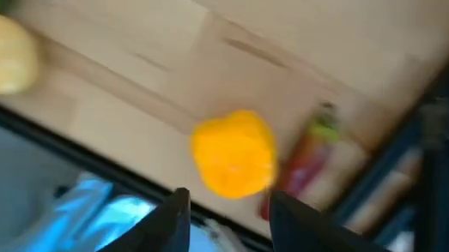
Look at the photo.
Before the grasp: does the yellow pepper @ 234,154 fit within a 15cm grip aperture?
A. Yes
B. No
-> A. Yes
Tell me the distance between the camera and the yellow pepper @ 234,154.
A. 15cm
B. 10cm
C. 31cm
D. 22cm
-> D. 22cm
